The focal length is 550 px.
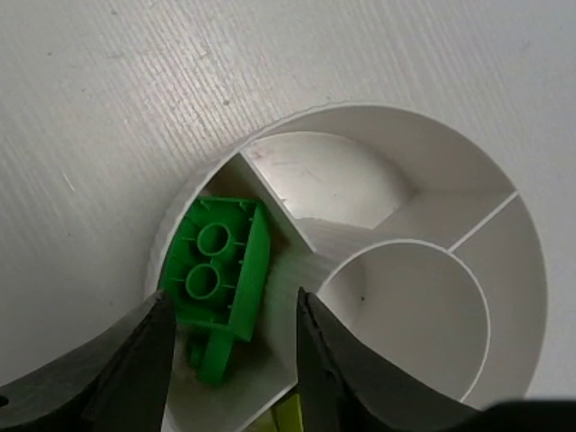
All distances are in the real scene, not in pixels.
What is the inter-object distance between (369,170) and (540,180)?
4.45 inches

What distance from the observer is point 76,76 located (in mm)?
248

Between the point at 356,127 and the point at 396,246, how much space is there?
77 millimetres

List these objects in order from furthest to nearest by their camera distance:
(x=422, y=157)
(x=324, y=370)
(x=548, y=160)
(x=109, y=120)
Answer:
(x=548, y=160) → (x=109, y=120) → (x=422, y=157) → (x=324, y=370)

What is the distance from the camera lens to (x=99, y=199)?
0.25 meters

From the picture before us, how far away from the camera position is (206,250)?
198mm

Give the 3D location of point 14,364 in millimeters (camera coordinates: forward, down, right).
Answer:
(245, 69, -126)

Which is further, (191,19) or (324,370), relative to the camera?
(191,19)

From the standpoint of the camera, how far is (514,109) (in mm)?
312

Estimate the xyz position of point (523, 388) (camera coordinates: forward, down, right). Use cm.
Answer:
(21.2, 6.6, 8.9)

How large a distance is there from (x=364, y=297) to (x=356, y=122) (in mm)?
86

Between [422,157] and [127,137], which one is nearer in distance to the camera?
[422,157]

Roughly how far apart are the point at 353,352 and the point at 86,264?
0.18 meters

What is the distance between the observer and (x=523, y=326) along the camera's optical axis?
0.22 metres

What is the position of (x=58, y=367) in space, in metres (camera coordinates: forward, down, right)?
(0.089, 0.025, -0.039)

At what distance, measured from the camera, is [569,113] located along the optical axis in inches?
12.67

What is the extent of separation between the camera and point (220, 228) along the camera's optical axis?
0.20 metres

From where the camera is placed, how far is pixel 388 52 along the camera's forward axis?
0.949 ft

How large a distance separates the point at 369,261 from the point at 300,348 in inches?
4.82

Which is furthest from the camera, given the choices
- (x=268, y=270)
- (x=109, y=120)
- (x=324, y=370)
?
(x=109, y=120)

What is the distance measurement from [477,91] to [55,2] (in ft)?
0.71

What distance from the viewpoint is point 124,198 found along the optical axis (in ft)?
0.84

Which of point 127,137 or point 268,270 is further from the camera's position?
point 127,137
